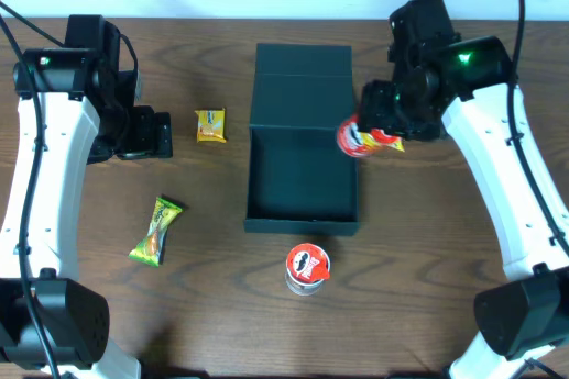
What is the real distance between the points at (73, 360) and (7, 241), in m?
0.13
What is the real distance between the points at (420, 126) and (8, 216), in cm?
49.5
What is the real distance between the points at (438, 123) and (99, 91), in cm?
42.8
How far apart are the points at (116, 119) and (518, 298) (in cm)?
46.8
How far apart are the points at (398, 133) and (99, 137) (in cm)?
38.4
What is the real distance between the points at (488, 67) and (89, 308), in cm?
43.9
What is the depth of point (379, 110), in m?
0.66
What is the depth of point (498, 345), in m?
0.49
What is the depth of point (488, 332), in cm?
50.5
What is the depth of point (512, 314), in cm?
44.7
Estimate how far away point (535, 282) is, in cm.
41.9
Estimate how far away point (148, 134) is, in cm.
66.5
